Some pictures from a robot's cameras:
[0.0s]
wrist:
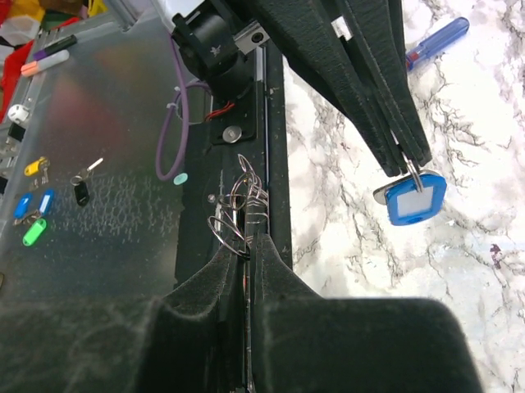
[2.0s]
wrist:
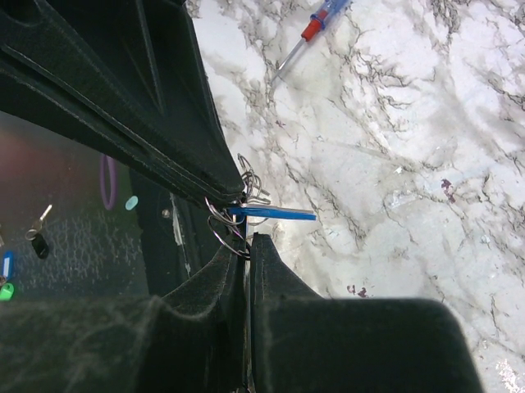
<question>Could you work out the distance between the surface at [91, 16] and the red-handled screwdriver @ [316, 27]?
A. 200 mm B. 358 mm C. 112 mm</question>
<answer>B.</answer>
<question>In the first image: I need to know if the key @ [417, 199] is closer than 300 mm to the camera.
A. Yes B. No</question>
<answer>A.</answer>
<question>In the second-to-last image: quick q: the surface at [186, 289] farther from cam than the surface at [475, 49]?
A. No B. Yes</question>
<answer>A.</answer>
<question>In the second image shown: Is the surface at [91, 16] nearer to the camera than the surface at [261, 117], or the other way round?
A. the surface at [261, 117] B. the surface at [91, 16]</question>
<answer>B.</answer>
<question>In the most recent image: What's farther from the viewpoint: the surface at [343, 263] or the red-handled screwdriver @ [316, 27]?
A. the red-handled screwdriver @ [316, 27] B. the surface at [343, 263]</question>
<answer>A.</answer>
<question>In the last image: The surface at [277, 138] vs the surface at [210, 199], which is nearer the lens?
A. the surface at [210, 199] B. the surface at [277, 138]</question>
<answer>A.</answer>
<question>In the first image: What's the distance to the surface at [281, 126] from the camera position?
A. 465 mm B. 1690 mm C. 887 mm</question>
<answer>A.</answer>
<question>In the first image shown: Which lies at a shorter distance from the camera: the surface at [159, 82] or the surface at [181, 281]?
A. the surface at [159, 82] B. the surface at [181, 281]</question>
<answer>B.</answer>
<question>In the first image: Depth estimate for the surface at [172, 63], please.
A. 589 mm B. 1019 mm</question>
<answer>A.</answer>
